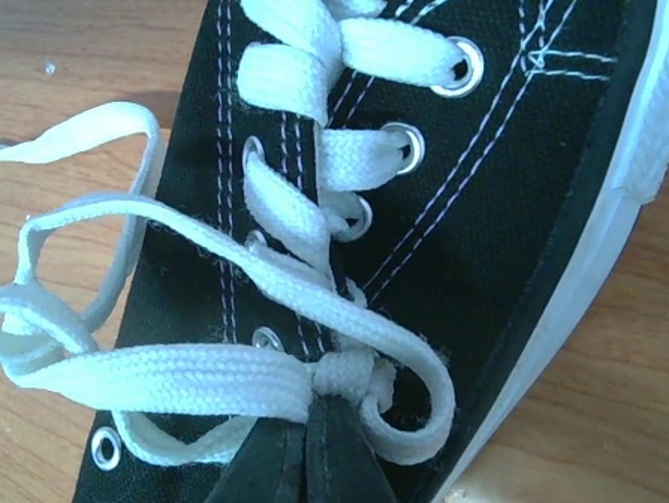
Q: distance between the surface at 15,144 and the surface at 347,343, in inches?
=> 6.2 inches
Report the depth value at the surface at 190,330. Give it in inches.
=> 4.6 inches
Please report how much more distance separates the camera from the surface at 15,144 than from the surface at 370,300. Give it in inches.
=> 3.4 inches
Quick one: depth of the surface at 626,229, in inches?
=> 3.8 inches
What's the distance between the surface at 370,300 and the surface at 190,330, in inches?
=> 1.5 inches
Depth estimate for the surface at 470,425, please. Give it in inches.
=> 3.9 inches
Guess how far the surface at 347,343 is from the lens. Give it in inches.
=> 3.7 inches
